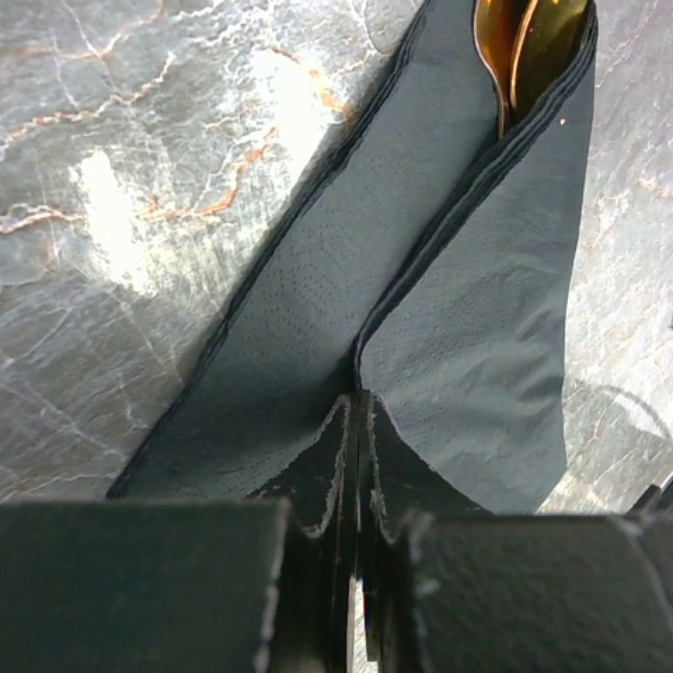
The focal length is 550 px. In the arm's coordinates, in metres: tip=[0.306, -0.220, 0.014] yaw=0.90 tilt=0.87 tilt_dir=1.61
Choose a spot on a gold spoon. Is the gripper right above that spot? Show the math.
Gold spoon: pixel (548, 27)
Where the gripper would land: (342, 399)
Gap right in the picture ≈ 0.075 m
Gap up in the picture ≈ 0.098 m
Picture right, in the arm's axes = (cos(yaw), sin(yaw)) = (cos(0.90), sin(0.90)) = (0.622, 0.783)
Picture up, in the arm's axes = (-sin(yaw), cos(yaw)) = (-0.783, 0.622)
Move = gap right × picture right + gap up × picture up = 0.075 × (0.622, 0.783) + 0.098 × (-0.783, 0.622) = (-0.030, 0.120) m
Target = tip + move = (0.306, -0.220) + (-0.030, 0.120) = (0.276, -0.100) m
Length of the move = √((-0.030)² + 0.120²) = 0.124 m
Lined up (within 0.02 m)? 0.124 ≥ 0.02, so no
